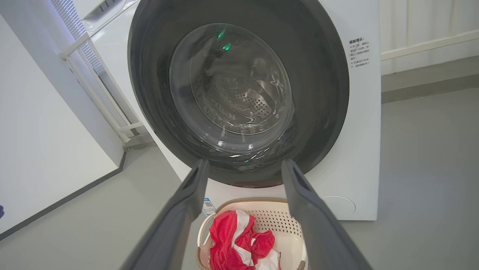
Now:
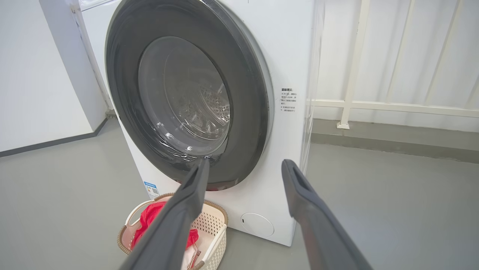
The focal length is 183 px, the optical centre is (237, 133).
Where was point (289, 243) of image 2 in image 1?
[374, 217]
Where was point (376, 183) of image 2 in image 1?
[430, 132]
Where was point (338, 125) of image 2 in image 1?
hidden
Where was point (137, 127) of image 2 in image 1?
[180, 141]
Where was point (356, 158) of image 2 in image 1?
[396, 114]
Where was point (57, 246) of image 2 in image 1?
out of view
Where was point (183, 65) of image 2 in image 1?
[218, 56]
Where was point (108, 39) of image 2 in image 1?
[131, 53]
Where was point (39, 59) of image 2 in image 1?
[46, 111]
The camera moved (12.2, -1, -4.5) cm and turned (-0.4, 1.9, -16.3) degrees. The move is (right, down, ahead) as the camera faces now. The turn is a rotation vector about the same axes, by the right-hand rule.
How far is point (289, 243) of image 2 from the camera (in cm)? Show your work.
Match in image 1: (374, 217)
Lens distortion: too large to triangulate
Estimated depth ≈ 51.2 cm
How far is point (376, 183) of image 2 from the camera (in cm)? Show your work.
Match in image 1: (430, 132)
Lens distortion: too large to triangulate
Estimated depth ≈ 75.1 cm
